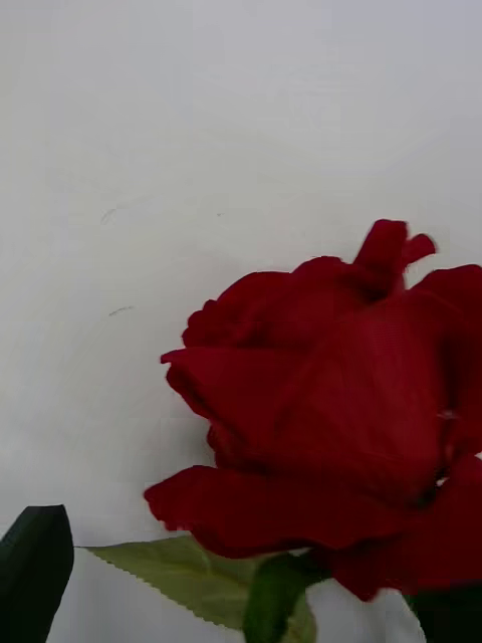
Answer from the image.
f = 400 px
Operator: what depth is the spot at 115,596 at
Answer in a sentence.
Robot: The distance from the camera to the spot at 115,596 is 14.2cm.
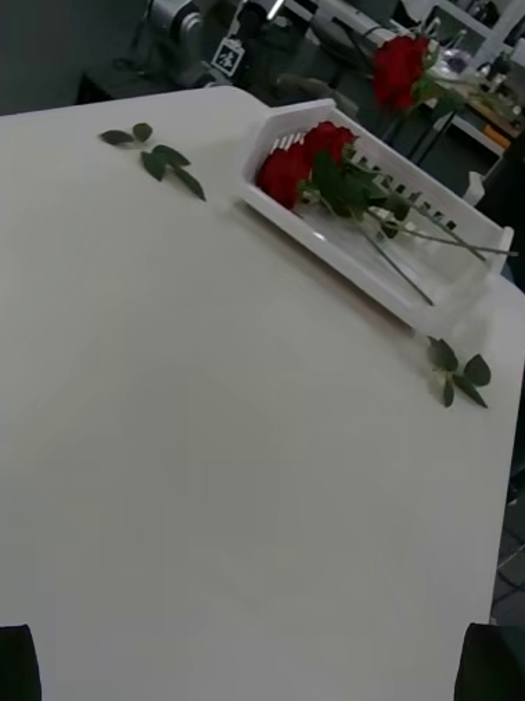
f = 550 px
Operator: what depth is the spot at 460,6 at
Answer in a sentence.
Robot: The distance from the camera to the spot at 460,6 is 499.6cm.
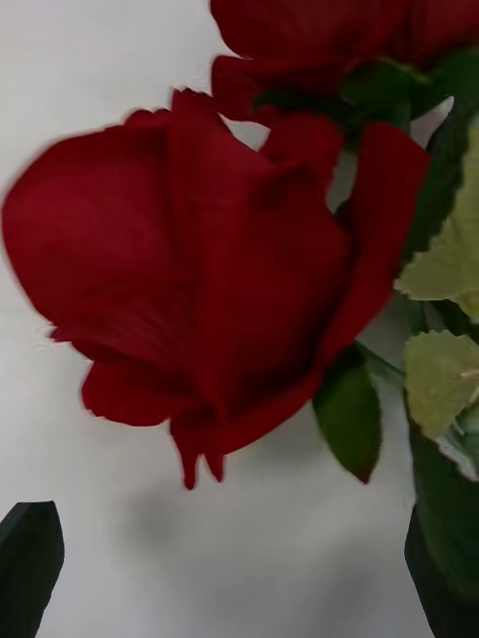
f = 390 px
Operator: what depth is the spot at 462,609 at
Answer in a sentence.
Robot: The distance from the camera to the spot at 462,609 is 7.8cm.
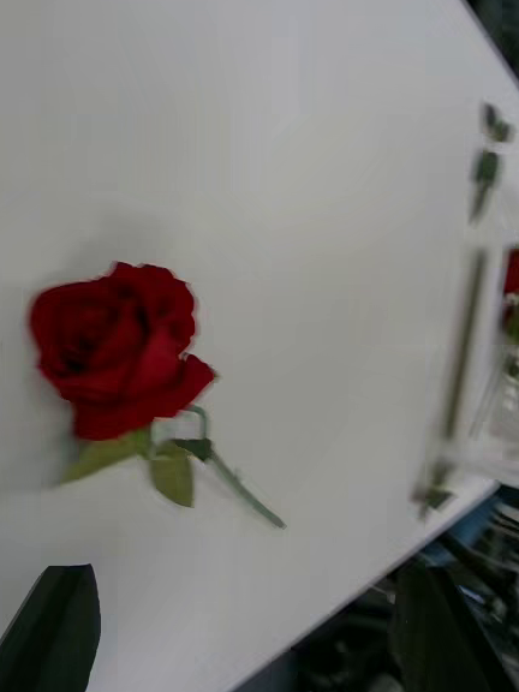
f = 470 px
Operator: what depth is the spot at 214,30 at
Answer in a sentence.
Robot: The distance from the camera to the spot at 214,30 is 29.4cm.
